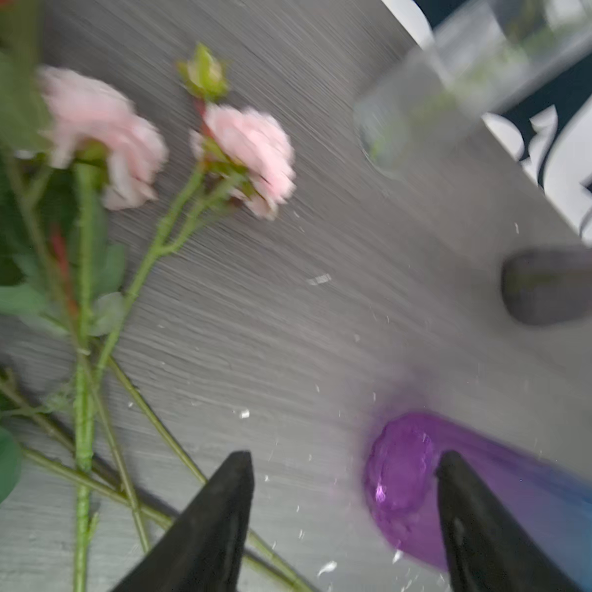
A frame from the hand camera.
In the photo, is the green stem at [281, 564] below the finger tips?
yes
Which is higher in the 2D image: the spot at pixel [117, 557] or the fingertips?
the fingertips
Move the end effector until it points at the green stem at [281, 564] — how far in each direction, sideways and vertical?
left 42 millimeters, down 190 millimeters
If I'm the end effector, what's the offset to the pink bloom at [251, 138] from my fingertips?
left 55 millimeters, up 70 millimeters, forward 168 millimeters
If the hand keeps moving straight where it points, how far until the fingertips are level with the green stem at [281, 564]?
68 millimeters
